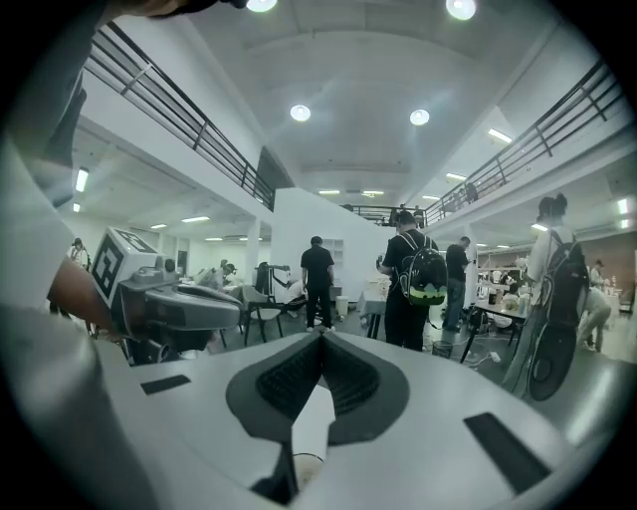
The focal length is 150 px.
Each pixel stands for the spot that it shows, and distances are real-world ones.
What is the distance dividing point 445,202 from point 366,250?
169.97 inches

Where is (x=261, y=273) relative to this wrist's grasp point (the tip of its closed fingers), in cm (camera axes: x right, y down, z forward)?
(-146.2, 43.2, 353.4)

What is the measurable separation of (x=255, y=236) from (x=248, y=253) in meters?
0.58

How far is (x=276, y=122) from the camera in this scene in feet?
13.73

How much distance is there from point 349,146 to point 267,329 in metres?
7.15

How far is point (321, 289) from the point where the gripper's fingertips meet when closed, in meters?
2.95

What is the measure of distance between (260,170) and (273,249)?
3.20 meters

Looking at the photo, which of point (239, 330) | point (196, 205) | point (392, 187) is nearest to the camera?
point (239, 330)

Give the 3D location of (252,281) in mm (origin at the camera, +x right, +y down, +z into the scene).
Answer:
(-2064, 837, 4361)

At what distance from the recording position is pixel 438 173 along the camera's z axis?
5876 mm

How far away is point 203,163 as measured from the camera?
2.56 meters

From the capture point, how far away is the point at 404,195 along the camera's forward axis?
8.41 metres

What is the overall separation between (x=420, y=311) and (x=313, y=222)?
4.38m

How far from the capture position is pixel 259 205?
4681 millimetres

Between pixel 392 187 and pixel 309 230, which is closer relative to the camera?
pixel 309 230

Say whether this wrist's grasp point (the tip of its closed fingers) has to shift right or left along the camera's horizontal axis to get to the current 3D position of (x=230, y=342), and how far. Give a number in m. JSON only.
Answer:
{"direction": "left", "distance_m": 1.603}

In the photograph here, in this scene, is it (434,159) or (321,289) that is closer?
(321,289)

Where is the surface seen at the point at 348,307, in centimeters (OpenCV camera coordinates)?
(93.9, 167.5, 453.2)

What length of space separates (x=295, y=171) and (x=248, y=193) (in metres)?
3.84

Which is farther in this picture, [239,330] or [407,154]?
[407,154]

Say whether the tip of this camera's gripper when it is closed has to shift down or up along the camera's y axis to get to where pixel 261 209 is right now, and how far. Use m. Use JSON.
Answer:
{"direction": "up", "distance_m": 1.574}

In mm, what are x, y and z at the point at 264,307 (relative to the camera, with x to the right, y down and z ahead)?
(-1012, 977, 2584)

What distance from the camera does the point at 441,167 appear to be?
5.29m

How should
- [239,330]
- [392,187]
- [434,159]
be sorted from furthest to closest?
[392,187]
[434,159]
[239,330]

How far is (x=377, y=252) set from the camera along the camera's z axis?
4.77 meters

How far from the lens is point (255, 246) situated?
178.51 inches

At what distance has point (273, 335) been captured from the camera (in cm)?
261.5
